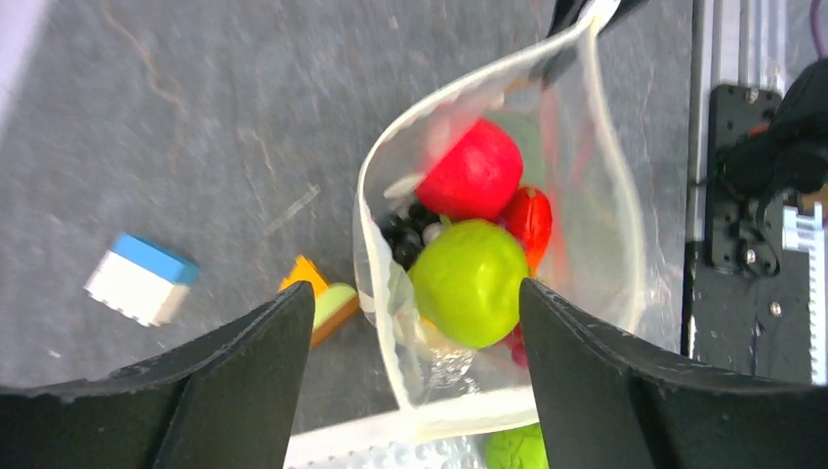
> distance from fingertips to the blue-and-white block? Use a full sentence.
The distance from the fingertips to the blue-and-white block is 0.330 m.
> Along the line the hand is pointing, how far ahead of the fingertips does the green apple @ <470, 269> lie? Use a full sentence.
The gripper's remaining advance to be level with the green apple @ <470, 269> is 0.054 m.
> how far ahead along the gripper direction is the red fruit @ <467, 188>
Use a full sentence.
Projected onto the approach axis, the distance from the fingertips to the red fruit @ <467, 188> comes to 0.123 m.
> For the green apple @ <470, 269>, what's the left/right correction for the gripper? Use a full sentence.
Measured sideways from the fingers, the position of the green apple @ <470, 269> is 0.030 m right.
> What's the sideways correction so the jaws line up with the red fruit @ <467, 188>? Use a full sentence.
The side offset from the fingertips to the red fruit @ <467, 188> works out to 0.034 m right.
